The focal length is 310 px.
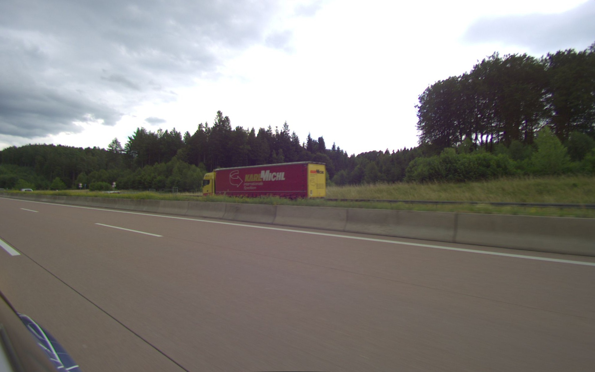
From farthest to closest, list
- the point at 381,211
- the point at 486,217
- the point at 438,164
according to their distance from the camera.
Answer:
1. the point at 438,164
2. the point at 381,211
3. the point at 486,217

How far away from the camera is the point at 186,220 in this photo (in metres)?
14.3

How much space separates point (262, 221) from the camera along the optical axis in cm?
1340

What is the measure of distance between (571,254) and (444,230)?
8.91 ft

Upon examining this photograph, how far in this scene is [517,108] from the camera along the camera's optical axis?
233ft

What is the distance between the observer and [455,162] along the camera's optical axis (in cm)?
3519

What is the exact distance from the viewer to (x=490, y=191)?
28.5m

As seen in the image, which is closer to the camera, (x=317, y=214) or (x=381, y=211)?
(x=381, y=211)

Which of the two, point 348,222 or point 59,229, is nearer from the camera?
point 348,222

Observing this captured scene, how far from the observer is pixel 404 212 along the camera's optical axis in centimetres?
953

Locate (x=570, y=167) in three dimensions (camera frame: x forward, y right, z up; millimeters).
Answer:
(31694, 28506, 1709)

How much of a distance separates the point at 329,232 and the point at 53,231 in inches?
394

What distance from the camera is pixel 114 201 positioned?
2491cm

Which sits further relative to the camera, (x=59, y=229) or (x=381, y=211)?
(x=59, y=229)

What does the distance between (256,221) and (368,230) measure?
5350 millimetres

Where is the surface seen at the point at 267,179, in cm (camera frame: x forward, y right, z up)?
(2990, -247, 46)

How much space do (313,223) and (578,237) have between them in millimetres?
7367

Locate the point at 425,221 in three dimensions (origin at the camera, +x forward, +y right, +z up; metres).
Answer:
(9.13, 3.93, -1.05)

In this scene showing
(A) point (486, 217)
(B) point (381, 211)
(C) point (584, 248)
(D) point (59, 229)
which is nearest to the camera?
(C) point (584, 248)

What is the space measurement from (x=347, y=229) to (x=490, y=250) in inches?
172

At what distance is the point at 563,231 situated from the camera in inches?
281

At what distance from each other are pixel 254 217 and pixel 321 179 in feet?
41.3

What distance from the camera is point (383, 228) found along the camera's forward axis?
387 inches
